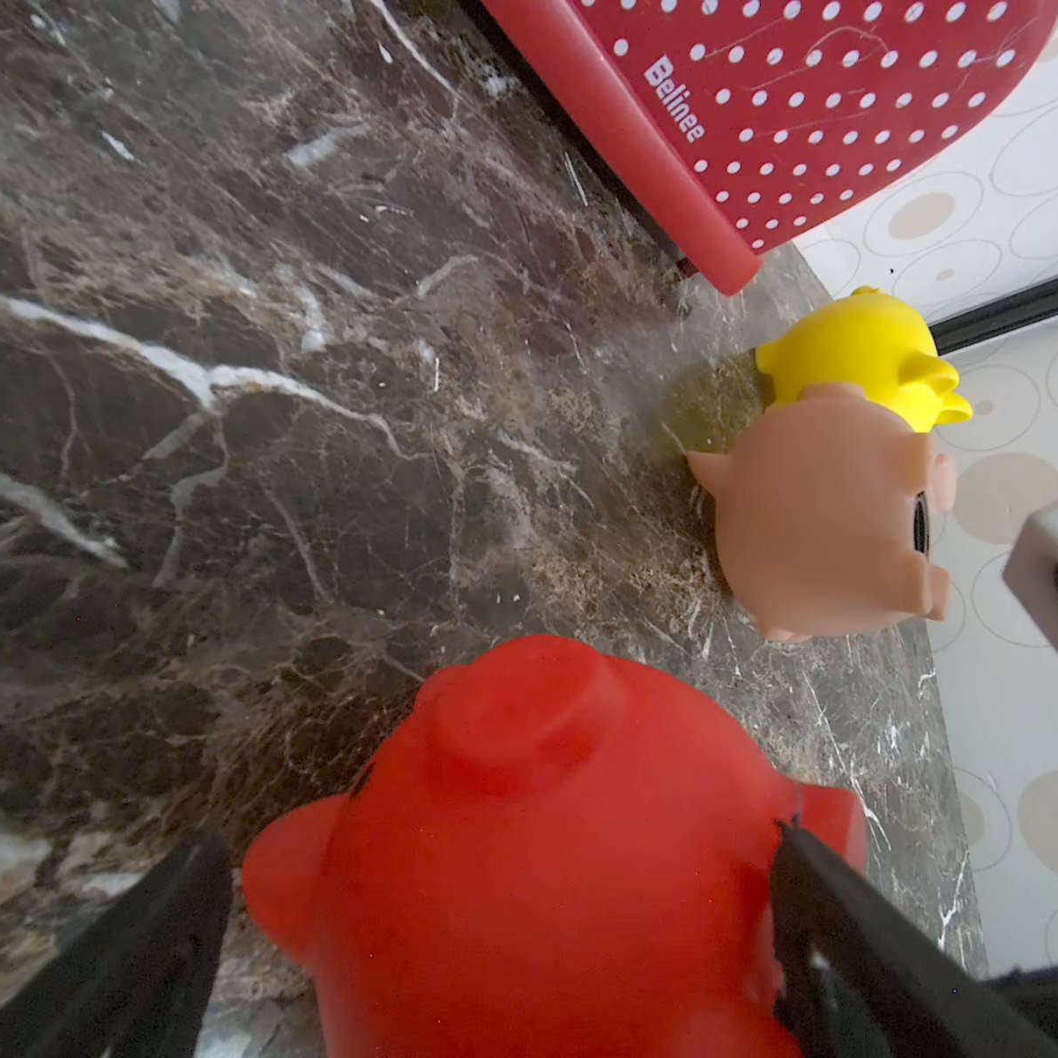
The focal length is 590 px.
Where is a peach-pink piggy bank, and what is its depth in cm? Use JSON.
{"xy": [830, 482], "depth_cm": 27.0}
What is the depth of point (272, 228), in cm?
17.5
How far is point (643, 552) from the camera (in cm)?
28.3
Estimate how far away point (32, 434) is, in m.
0.12
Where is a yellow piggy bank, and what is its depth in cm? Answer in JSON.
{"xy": [865, 339], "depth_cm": 39.2}
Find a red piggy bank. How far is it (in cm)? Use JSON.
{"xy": [524, 897], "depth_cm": 8.7}
